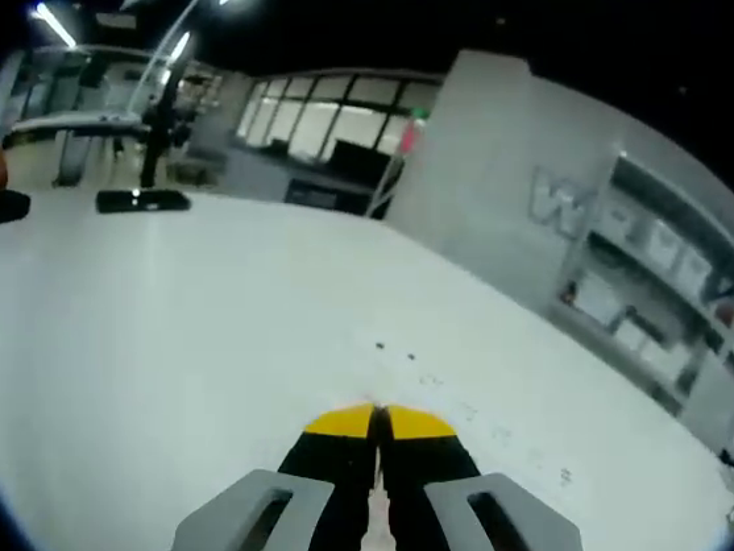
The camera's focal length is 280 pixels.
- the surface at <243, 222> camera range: 44.2 cm.
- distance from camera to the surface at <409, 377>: 24.1 cm.
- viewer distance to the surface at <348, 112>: 366.0 cm.
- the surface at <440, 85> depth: 287.7 cm.
